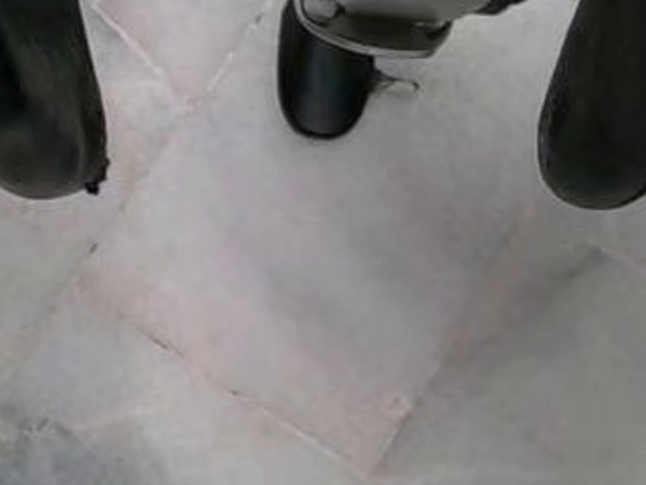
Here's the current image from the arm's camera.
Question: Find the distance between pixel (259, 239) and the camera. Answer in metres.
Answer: 0.617

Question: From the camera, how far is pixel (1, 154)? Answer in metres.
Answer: 0.089

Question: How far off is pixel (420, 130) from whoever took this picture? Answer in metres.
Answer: 0.622

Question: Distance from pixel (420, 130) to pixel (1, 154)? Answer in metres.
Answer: 0.550

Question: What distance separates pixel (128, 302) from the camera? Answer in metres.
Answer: 0.613

